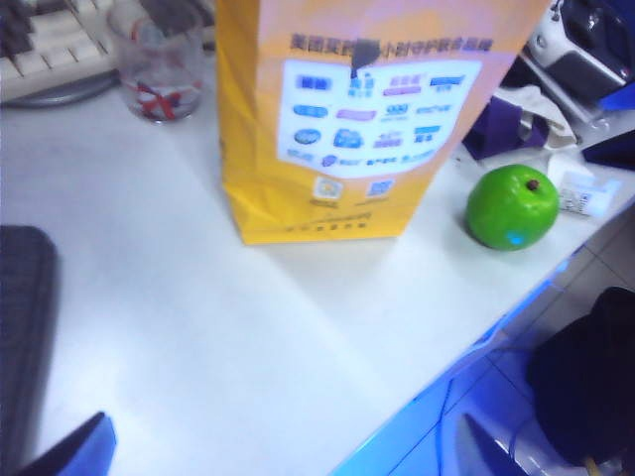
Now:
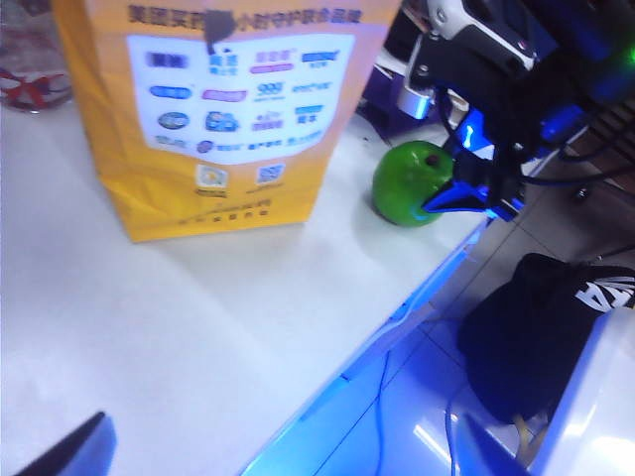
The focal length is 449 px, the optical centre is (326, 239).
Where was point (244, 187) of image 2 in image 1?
[354, 200]
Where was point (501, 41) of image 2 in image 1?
[603, 67]
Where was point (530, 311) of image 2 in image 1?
[610, 349]
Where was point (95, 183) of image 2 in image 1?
[213, 190]
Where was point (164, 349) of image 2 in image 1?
[268, 345]
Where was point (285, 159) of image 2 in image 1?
[395, 175]
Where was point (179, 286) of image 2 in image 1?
[282, 288]
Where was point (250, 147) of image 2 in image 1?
[368, 162]
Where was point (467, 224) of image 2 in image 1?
[562, 250]
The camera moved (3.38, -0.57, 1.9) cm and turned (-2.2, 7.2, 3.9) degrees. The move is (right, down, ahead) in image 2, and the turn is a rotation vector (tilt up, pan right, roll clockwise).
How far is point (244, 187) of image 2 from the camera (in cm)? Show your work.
Same point in image 1: (354, 200)
Lens distortion: small
With the camera's turn undone = (354, 200) rotated by (2.2, -7.2, -3.9) degrees = (294, 183)
Disparity in x = 294 - 244 = 50 px
Pixels from centre = 294 - 326 = -32 px
Depth = (focal length * move right - pixels from centre * move ahead) / disparity = (449 * 3.38 - (-32) * 1.9) / 50 = (1517.62 - (-60.8)) / 50 = 1578.42 / 50 = 31.6 cm
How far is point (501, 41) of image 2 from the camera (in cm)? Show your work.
Same point in image 1: (603, 67)
Lens distortion: small
With the camera's turn undone = (603, 67) rotated by (2.2, -7.2, -3.9) degrees = (522, 43)
Disparity in x = 522 - 501 = 21 px
Pixels from centre = 522 - 326 = 196 px
Depth = (focal length * move right - pixels from centre * move ahead) / disparity = (449 * 3.38 - 196 * 1.9) / 21 = (1517.62 - 372.4) / 21 = 1145.22 / 21 = 54.5 cm
